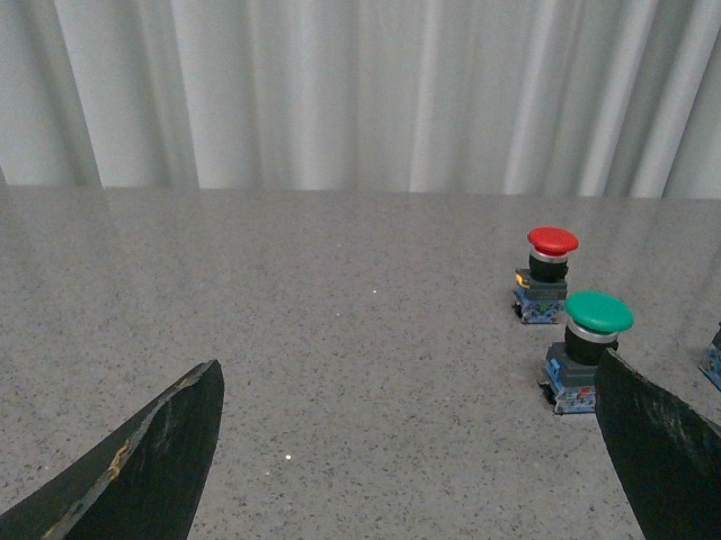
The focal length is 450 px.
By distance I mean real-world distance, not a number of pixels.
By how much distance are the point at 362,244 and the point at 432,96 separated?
248mm

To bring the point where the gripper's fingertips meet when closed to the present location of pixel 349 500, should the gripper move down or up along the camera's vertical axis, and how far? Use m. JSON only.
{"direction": "down", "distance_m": 0.098}

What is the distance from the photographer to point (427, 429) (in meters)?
0.281

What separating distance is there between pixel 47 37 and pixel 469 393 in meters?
0.717

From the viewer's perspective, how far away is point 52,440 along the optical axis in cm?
26.9

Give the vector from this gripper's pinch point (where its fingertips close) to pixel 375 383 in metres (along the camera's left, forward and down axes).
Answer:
(-0.002, 0.215, 0.054)

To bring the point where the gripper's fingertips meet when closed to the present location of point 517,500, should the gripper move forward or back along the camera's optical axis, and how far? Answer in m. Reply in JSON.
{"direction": "forward", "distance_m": 0.138}

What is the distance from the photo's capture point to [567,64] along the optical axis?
1.993 feet

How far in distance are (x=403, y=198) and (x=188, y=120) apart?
0.327 metres

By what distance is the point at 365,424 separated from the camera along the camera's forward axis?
28.3cm

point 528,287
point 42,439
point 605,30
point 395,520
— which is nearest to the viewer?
point 395,520

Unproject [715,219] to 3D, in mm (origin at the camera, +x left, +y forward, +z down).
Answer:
(-476, 596, -76)

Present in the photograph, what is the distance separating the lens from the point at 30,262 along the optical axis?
0.466 meters

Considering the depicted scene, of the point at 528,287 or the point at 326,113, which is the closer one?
the point at 528,287

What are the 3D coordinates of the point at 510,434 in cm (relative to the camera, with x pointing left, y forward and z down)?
(-9.4, 27.8, 9.8)

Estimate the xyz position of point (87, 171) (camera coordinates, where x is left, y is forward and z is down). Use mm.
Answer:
(432, 707, -167)

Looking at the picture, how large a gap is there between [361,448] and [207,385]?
0.651 feet

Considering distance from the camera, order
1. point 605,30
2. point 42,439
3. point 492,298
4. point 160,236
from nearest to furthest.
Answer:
point 42,439 < point 492,298 < point 160,236 < point 605,30

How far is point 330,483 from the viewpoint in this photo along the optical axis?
0.811 feet

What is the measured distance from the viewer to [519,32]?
585 mm

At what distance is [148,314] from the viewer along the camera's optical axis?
0.386m

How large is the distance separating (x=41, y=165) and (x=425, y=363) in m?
0.676

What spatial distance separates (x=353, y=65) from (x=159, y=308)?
0.420 meters

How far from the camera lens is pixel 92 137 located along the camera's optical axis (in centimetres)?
64.1

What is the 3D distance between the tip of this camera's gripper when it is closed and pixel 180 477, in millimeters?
49

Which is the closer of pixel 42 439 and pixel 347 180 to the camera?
pixel 42 439

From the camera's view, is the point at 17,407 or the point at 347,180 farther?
the point at 347,180
